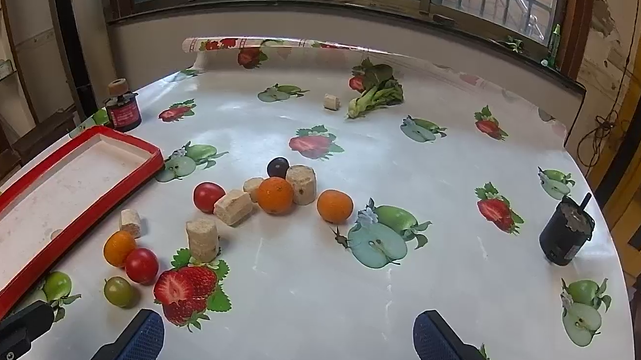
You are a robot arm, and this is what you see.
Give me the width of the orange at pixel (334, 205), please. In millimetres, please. 35 millimetres.
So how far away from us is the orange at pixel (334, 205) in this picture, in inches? 11.3 inches.
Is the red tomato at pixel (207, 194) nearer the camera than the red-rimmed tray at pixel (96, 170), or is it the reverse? The red tomato.
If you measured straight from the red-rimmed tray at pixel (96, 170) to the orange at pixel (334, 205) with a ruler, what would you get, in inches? 13.6 inches.
